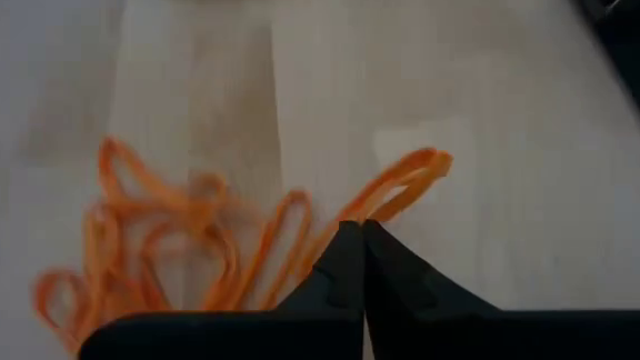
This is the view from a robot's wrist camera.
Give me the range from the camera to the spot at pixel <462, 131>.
Approximately 0.160 meters
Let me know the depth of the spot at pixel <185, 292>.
Approximately 0.144 meters
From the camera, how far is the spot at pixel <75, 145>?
Approximately 0.178 meters
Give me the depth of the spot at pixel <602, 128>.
Approximately 0.153 meters
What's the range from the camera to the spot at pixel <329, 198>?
Approximately 0.154 meters
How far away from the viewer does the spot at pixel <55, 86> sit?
Approximately 0.195 meters
